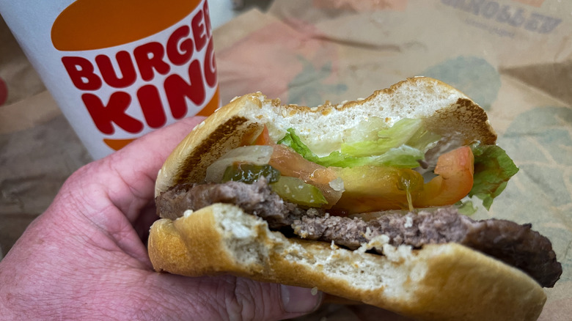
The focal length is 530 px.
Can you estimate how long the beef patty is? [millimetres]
99 mm.
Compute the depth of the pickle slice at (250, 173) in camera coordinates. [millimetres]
Estimated at 147 mm.
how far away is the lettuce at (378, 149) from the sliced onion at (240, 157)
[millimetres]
Somewhere around 41 mm.
